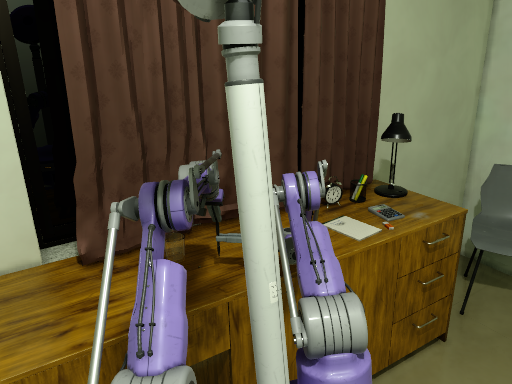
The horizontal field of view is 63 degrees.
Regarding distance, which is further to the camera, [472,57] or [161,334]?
[472,57]

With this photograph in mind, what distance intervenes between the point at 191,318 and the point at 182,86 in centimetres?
83.5

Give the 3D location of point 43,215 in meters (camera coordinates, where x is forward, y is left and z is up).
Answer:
(1.675, 0.857, -0.095)

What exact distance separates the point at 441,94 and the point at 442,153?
395mm

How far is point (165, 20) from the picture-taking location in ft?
4.837

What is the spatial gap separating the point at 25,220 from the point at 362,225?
4.336ft

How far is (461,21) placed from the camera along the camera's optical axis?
96.69 inches

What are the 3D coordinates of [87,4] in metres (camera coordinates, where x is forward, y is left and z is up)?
(1.356, 0.550, 0.612)

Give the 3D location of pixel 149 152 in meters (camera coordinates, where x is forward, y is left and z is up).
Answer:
(1.592, 0.408, 0.151)

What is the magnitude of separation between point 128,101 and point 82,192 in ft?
1.187

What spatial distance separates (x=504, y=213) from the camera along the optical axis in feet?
8.331

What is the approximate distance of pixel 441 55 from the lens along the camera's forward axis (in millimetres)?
2443

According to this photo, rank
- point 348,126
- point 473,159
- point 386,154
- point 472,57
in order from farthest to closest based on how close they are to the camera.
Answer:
point 473,159 > point 472,57 > point 386,154 > point 348,126

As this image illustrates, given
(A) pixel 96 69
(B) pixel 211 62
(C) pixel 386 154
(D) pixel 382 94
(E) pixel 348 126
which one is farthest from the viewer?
(C) pixel 386 154

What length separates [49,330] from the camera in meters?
1.188

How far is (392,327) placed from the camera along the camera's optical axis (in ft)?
6.228

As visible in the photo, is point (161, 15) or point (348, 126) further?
point (348, 126)

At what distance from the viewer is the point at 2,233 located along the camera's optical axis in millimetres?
1452

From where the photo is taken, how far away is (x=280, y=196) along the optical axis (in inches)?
39.63

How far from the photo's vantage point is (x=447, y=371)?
6.617ft

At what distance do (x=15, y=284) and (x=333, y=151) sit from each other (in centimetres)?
150.5

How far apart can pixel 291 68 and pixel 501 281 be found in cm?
207.2

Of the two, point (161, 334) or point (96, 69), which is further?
point (96, 69)
